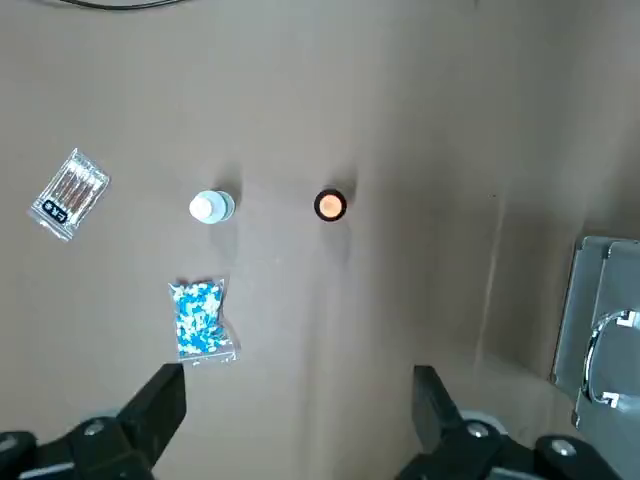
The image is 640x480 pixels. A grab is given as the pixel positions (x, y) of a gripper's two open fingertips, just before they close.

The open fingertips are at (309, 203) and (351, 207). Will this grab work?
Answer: Yes

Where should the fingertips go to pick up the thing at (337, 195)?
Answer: [[309, 215], [351, 195]]

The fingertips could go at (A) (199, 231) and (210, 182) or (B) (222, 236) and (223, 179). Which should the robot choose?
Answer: A

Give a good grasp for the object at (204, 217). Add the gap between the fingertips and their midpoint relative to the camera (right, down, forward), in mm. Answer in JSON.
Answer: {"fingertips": [[202, 228], [215, 186]], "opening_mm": 60, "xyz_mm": [-154, -51, 531]}

